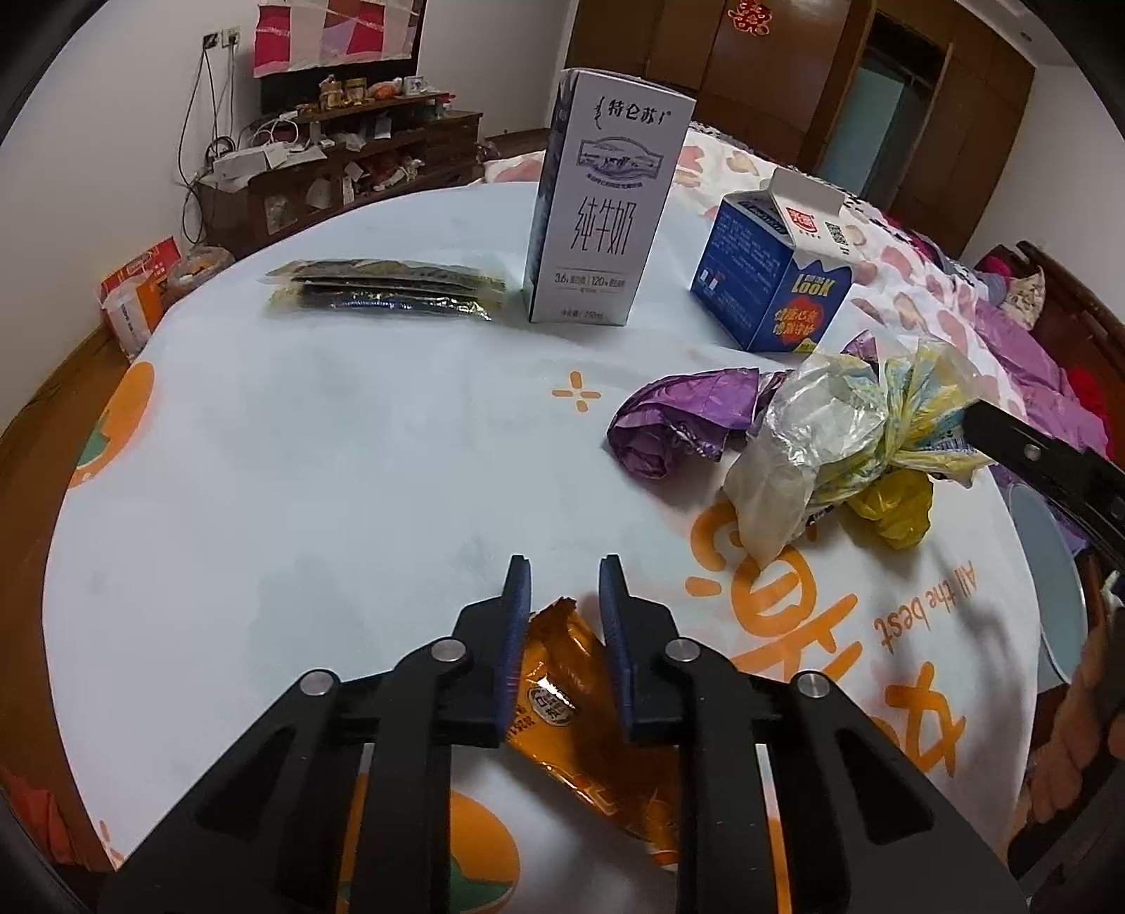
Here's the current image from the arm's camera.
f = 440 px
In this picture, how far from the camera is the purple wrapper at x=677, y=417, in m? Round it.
Close to 0.15 m.

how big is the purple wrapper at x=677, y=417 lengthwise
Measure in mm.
60 mm.

